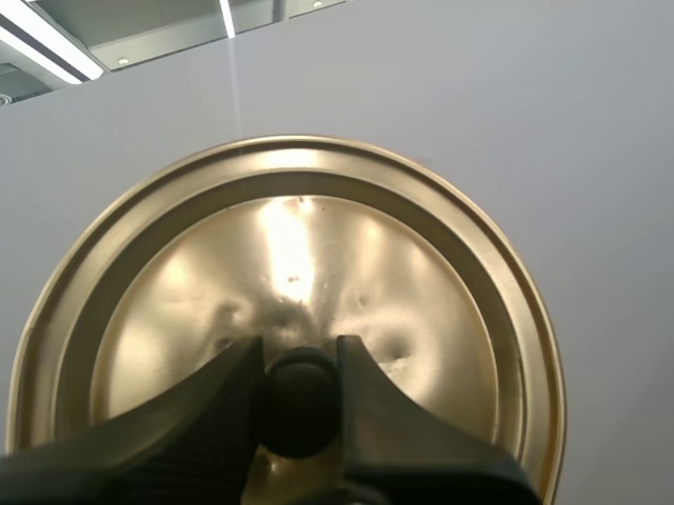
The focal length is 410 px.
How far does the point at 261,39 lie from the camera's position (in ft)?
1.087

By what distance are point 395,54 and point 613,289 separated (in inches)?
10.35

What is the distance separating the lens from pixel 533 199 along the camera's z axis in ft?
1.116

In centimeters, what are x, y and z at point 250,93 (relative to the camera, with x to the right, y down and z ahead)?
(-7.6, -12.7, 33.0)

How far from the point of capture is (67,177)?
317 mm

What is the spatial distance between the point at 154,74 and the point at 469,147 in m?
0.266

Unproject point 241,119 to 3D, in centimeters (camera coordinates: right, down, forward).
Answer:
(-8.3, -10.6, 33.0)

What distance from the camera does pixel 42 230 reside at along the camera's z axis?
12.46 inches

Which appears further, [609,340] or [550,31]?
[550,31]

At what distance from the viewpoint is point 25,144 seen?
0.315 meters

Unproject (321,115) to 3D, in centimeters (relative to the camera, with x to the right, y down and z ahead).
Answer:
(-1.9, -11.1, 33.7)

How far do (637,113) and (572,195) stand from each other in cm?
10.7

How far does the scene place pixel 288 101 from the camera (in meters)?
0.334

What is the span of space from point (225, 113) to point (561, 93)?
295mm

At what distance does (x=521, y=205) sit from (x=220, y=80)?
0.267 metres

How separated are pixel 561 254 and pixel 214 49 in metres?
0.326

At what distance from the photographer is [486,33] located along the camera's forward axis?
0.355 metres

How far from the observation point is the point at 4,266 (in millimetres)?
315

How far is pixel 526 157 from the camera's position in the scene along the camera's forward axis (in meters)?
0.350

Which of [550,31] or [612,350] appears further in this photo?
[550,31]
